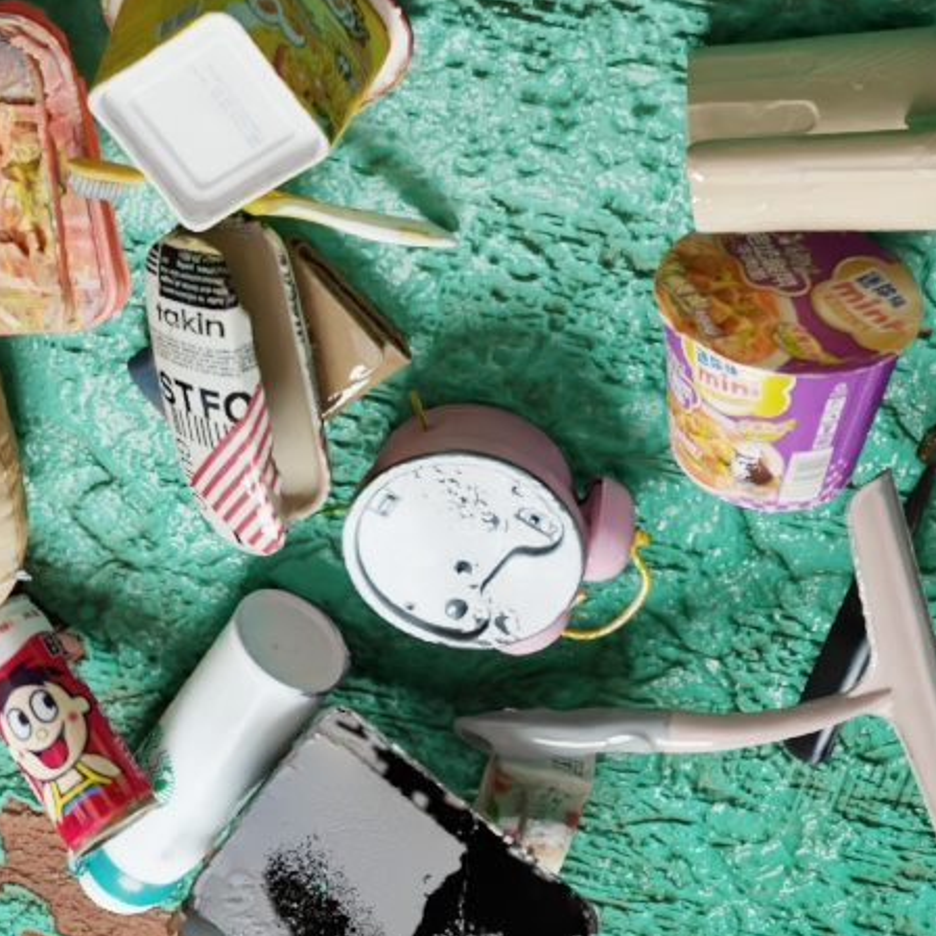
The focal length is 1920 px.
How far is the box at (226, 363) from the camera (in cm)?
90.2
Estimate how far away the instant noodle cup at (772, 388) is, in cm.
84.6
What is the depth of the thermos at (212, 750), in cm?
104.8
